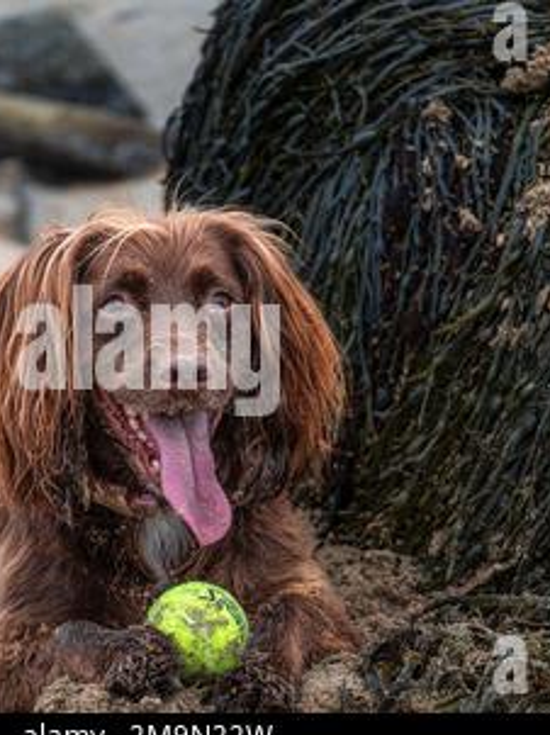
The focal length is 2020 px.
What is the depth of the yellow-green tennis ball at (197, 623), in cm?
453.9
